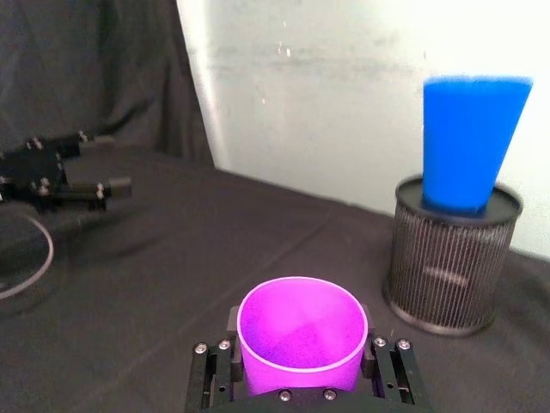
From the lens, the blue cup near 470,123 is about 20.5 cm away.
